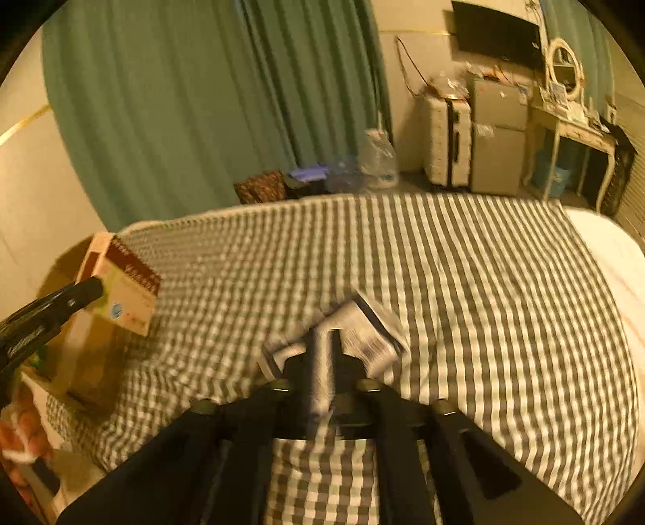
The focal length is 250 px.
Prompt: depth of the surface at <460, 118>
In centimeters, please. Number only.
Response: 105.8

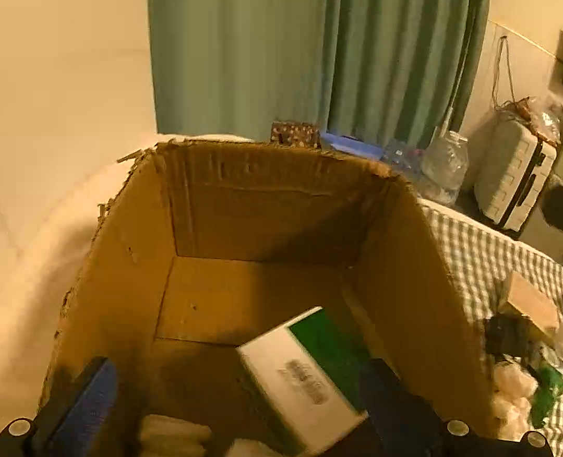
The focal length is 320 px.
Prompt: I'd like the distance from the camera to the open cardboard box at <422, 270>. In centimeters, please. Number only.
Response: 21.4

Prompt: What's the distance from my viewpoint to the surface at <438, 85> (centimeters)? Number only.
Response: 163.2

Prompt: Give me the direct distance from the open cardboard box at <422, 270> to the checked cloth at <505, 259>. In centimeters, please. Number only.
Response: 32.1

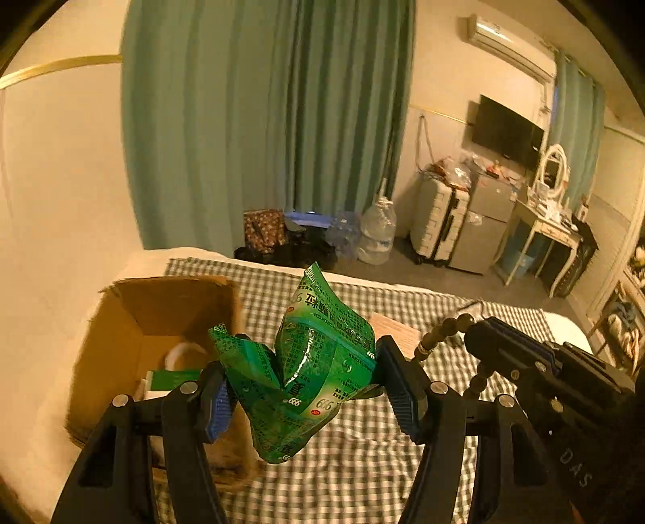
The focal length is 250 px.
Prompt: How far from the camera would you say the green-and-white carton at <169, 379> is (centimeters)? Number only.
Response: 27.1

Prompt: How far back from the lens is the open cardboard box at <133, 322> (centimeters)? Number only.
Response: 34.9

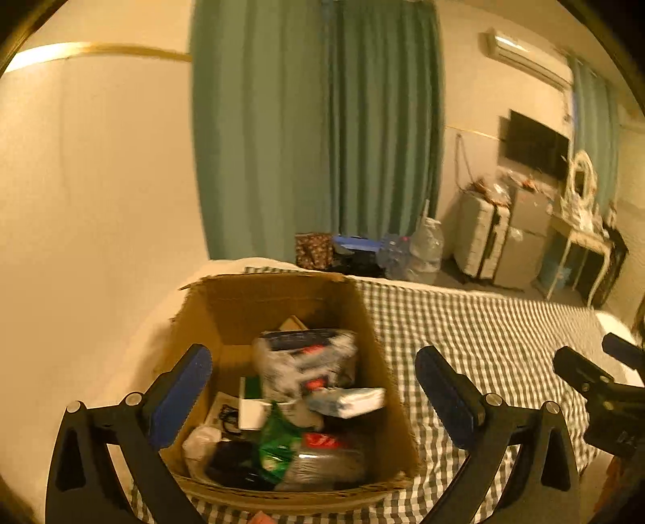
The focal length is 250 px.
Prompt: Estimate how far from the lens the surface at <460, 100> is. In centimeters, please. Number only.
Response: 128.4

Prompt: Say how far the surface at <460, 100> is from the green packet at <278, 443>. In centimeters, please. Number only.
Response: 218.1

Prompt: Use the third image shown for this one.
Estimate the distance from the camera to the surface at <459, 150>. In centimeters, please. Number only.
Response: 150.4

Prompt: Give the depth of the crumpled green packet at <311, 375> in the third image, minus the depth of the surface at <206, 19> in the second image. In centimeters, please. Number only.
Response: -54.1

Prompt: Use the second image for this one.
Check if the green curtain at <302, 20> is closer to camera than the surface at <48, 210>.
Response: No

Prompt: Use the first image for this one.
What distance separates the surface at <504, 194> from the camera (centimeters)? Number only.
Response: 131.5

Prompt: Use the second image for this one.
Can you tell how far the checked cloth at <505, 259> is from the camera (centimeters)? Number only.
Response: 41.3

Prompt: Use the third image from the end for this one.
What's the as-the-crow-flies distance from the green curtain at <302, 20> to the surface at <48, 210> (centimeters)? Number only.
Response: 137.8

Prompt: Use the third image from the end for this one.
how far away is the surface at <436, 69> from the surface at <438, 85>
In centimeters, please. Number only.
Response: 10.4

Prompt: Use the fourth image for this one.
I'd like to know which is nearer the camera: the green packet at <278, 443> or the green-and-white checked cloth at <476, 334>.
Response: green packet

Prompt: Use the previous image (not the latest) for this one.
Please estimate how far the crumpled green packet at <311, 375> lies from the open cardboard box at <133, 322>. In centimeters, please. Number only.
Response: 41.6

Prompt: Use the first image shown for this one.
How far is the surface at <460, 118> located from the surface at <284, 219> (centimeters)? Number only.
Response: 132.0

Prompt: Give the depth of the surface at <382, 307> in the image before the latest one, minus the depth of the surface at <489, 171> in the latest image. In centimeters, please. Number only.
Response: -96.0

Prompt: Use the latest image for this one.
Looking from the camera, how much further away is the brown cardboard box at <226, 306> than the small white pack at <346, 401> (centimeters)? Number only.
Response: 16.2

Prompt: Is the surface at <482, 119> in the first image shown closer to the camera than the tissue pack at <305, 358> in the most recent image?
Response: No

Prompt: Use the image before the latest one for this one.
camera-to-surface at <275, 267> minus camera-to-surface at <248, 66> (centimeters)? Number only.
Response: -31.6

